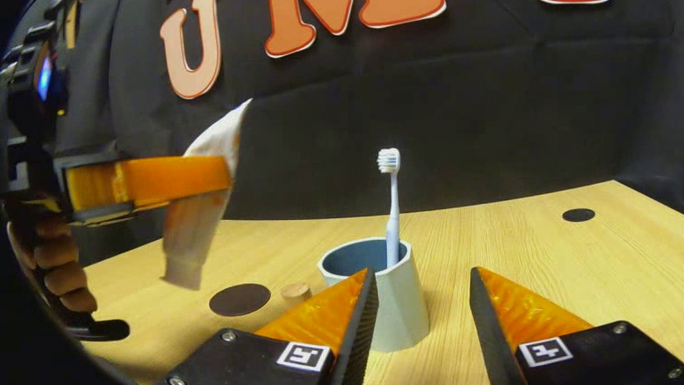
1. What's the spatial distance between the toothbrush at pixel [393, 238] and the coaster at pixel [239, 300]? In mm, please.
257mm.
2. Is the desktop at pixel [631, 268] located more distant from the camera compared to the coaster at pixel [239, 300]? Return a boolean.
False
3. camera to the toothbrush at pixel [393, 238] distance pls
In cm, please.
20.6cm.
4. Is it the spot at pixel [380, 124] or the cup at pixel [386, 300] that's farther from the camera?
The spot at pixel [380, 124].
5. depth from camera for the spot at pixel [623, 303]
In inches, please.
5.6in.
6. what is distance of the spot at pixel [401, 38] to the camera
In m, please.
0.411m.
